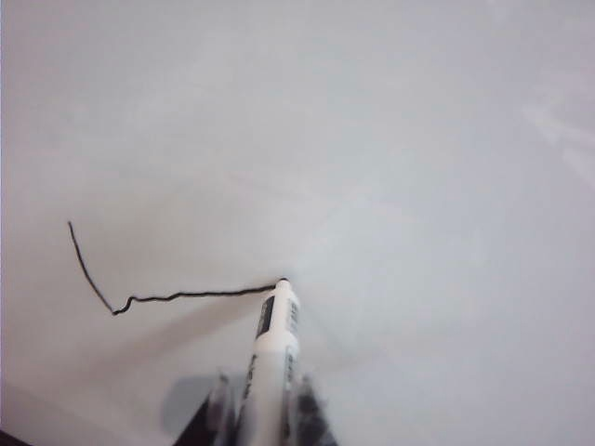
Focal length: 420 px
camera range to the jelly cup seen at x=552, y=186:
No jelly cup in view.
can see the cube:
0.
whiteboard (x, y):
x=419, y=140
